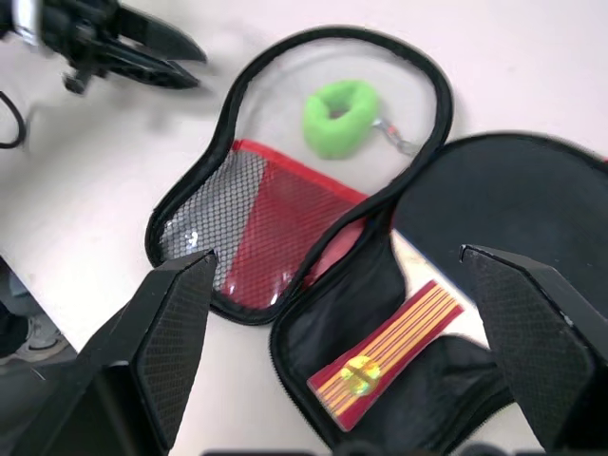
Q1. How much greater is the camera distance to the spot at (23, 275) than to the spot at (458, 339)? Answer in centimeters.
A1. 5.8 cm.

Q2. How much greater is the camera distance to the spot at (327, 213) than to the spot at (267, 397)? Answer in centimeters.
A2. 4.1 cm.

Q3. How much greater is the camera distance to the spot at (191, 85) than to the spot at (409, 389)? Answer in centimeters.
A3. 9.6 cm.

